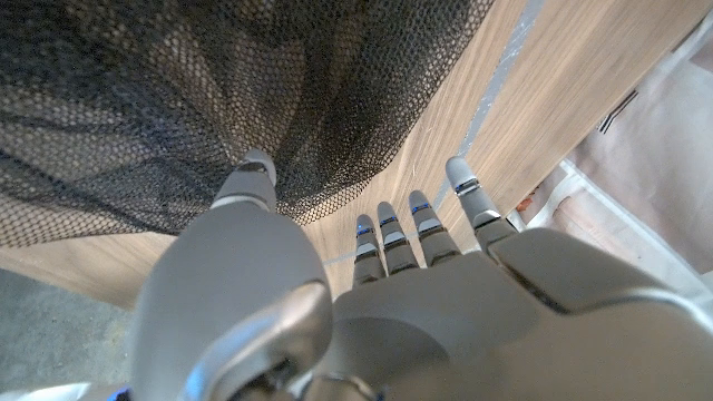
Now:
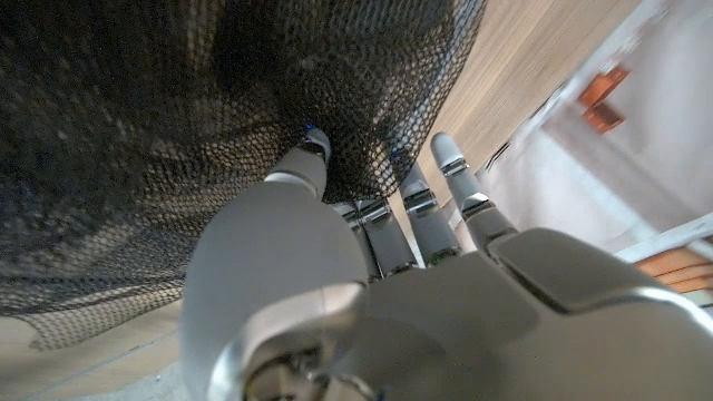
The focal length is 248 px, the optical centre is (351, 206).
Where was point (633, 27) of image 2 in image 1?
out of view
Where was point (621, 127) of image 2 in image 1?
out of view
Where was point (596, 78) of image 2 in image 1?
out of view
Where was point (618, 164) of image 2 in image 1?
out of view
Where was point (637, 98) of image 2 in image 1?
out of view
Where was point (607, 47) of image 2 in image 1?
out of view
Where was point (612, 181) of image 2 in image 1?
out of view
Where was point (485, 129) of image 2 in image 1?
[606, 63]
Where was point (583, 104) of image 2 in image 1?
out of view
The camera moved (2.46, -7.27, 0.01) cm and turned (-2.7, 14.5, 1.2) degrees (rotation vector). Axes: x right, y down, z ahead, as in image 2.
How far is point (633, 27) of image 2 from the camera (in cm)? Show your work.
Same point in image 1: out of view, so can't triangulate
Estimated depth ≈ 27.0 cm
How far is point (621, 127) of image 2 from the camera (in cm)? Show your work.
Same point in image 1: out of view, so can't triangulate
Estimated depth ≈ 30.2 cm
